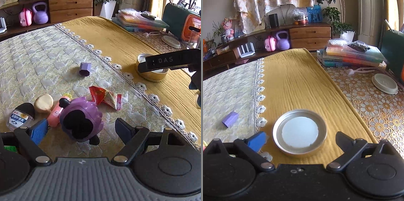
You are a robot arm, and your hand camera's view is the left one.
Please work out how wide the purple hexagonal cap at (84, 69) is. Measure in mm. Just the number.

21

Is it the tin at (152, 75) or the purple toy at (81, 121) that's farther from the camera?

tin

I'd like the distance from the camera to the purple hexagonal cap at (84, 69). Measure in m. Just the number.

0.250

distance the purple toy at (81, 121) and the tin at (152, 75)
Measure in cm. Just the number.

18.7

